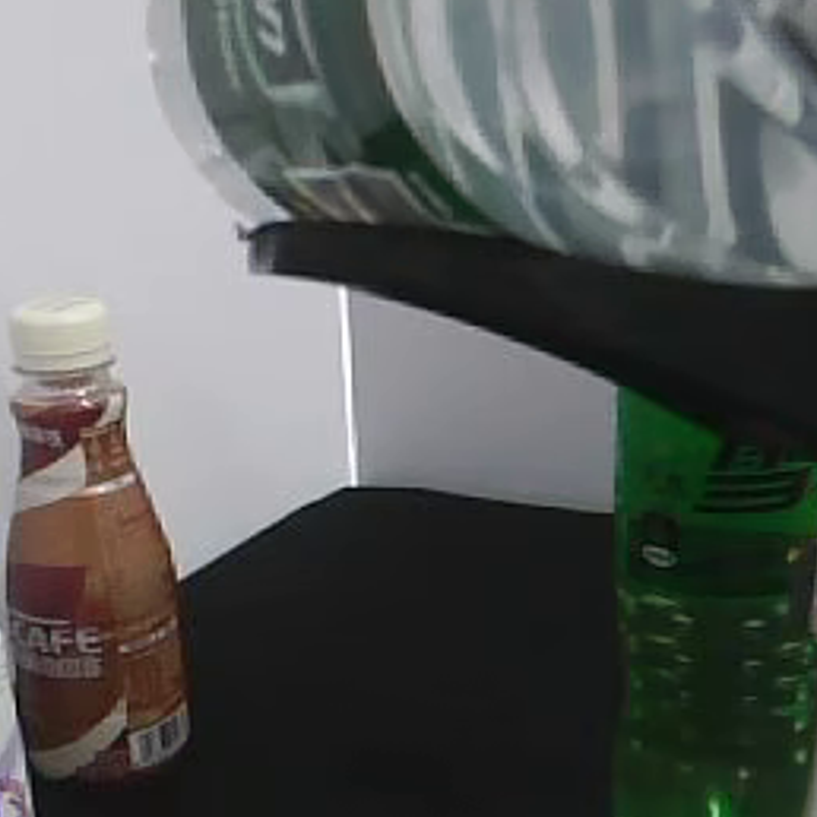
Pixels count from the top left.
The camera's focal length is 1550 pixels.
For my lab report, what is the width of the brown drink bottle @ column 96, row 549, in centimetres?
Just about 5.2 centimetres.

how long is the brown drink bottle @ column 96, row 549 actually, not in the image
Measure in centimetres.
I make the brown drink bottle @ column 96, row 549 about 16.0 centimetres.

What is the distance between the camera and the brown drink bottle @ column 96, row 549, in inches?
I'd say 20.0 inches.

